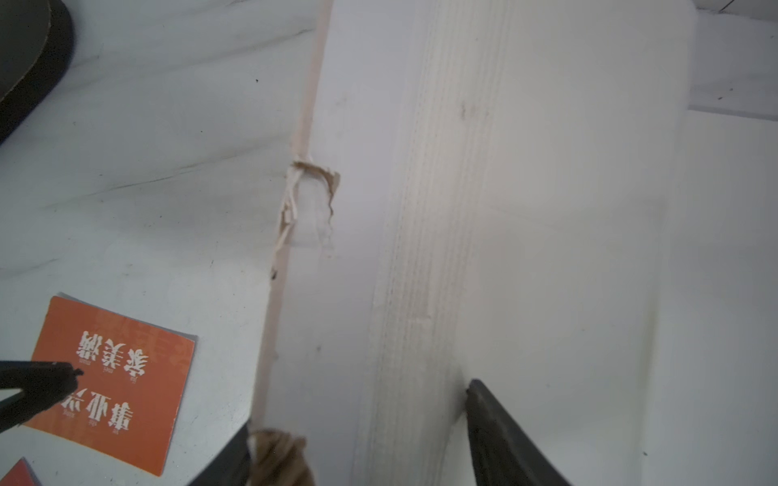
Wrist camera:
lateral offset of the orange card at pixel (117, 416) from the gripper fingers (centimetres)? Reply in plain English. The lateral move that lines the hand up with the orange card at pixel (117, 416) is 21.2 cm to the left.
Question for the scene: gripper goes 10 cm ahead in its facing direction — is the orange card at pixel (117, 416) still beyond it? No
